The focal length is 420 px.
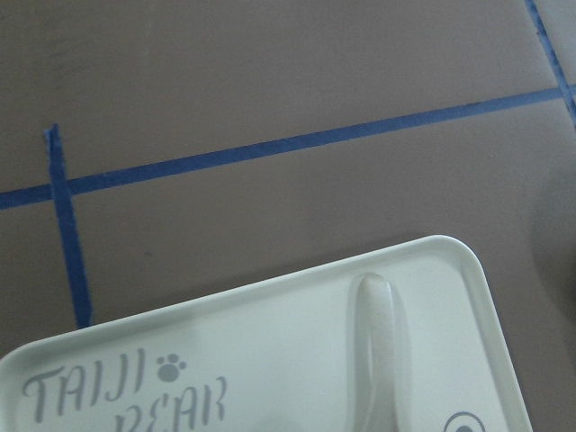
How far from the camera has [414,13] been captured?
31.7cm

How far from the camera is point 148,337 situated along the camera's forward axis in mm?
238

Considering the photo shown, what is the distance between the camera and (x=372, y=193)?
0.283 meters

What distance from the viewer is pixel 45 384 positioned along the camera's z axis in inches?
8.80

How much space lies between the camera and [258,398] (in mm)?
243

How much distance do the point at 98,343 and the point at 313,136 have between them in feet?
0.597

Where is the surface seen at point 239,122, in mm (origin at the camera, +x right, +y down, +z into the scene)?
(-32, -63, 275)

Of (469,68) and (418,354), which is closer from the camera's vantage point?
(418,354)

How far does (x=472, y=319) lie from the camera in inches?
10.91

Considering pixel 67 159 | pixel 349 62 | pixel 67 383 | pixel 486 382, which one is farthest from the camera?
pixel 349 62

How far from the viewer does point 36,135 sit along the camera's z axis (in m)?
0.250

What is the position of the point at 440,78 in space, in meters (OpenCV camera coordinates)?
(0.113, -0.104, 0.310)

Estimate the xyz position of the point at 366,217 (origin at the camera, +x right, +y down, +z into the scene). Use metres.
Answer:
(0.052, -0.001, 0.279)

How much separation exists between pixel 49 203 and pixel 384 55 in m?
0.245

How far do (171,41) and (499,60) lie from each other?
24.5 cm

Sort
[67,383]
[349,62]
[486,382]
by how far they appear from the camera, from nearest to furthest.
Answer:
[67,383]
[486,382]
[349,62]

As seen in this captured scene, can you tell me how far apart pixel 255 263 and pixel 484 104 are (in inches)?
8.24

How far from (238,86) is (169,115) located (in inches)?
1.96

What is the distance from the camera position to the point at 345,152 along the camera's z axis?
0.935ft

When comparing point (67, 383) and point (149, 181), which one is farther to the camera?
point (149, 181)

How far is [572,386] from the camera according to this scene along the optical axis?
0.285m

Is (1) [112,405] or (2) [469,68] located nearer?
(1) [112,405]

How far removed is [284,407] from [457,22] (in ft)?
0.998
